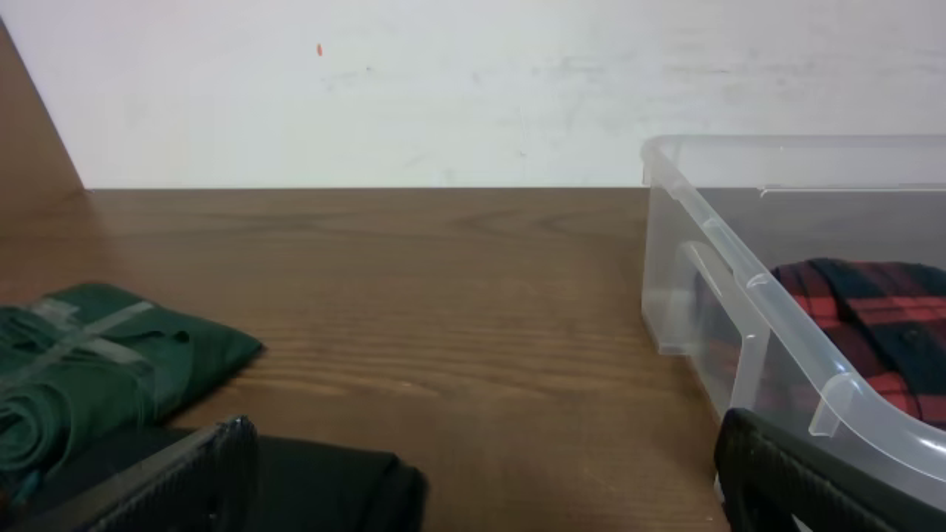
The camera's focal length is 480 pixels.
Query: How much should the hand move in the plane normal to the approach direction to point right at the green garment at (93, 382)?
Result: The gripper should go 22.1 cm left and 10.9 cm down.
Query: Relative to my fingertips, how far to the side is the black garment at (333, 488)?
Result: Around 6.5 cm left.
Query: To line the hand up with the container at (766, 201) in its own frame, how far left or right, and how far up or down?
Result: In the gripper's frame, pointing the fingers straight at the container at (766, 201) calls for a shift of 21.0 cm right and 3.7 cm down.
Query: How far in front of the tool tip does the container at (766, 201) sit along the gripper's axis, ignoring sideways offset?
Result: 26.2 cm from the fingertips.
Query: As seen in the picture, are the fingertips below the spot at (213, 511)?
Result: No.
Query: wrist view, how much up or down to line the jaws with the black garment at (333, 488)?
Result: The black garment at (333, 488) is 11.6 cm down.
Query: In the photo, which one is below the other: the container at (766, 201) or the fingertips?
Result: In the photo, the fingertips are below the container at (766, 201).
